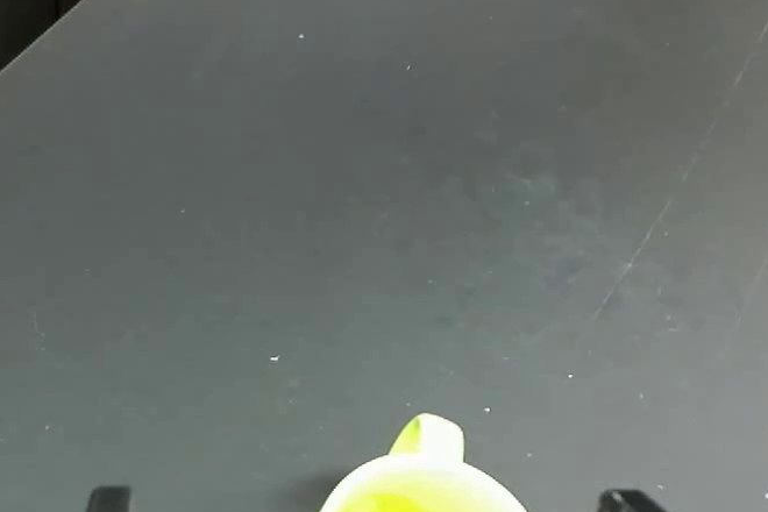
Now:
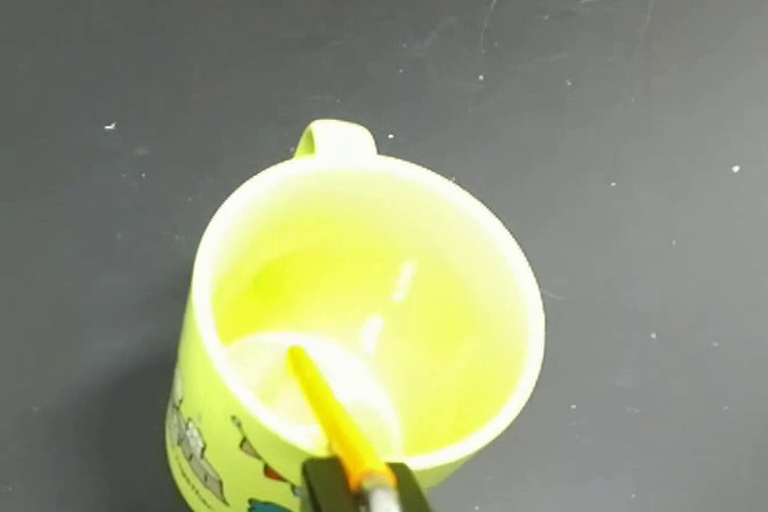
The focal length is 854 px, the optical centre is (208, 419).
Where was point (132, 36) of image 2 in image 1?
[306, 291]
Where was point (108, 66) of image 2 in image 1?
[284, 311]
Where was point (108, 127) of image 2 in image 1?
[273, 358]
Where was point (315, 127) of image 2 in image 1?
[422, 421]
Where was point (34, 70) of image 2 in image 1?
[229, 303]
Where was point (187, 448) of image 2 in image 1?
out of view
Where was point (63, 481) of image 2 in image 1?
out of view
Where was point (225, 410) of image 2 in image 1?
out of view
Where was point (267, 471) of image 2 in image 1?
out of view
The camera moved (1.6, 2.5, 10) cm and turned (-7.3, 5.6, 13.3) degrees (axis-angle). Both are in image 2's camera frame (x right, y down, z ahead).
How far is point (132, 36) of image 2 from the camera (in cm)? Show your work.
Match in image 1: (306, 291)
Lens distortion: small
Without the rotation = (306, 291) rotated by (7.3, -5.6, -13.3) degrees = (179, 169)
Shift in y = 169 - 36 = 133 px
Pixels from centre = 169 - 419 = -250 px
Depth = (focal length × move down - pixels from centre × move ahead) / shift = (854 × 2.5 - (-250) × 10) / 133 = (2135 - (-2500)) / 133 = 4635 / 133 = 34.8 cm
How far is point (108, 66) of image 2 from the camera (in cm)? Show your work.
Match in image 1: (284, 311)
Lens distortion: small
Without the rotation = (284, 311) rotated by (7.3, -5.6, -13.3) degrees = (162, 194)
Shift in y = 194 - 66 = 128 px
Pixels from centre = 194 - 419 = -225 px
Depth = (focal length × move down - pixels from centre × move ahead) / shift = (854 × 2.5 - (-225) × 10) / 128 = (2135 - (-2250)) / 128 = 4385 / 128 = 34.3 cm
